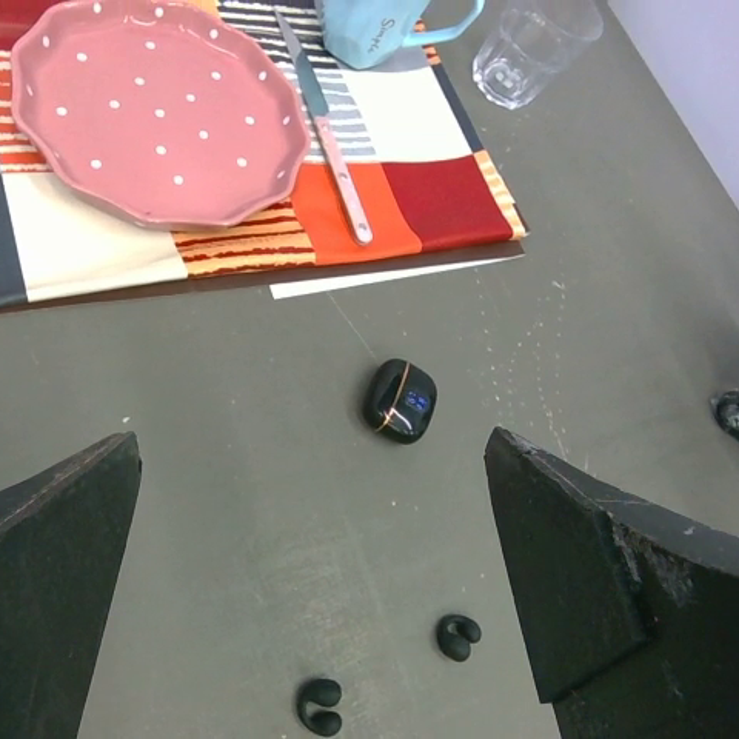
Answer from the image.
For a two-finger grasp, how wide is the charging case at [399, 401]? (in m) 0.046 m
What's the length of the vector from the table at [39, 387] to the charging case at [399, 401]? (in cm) 21.0 cm
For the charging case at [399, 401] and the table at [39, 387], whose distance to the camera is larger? the charging case
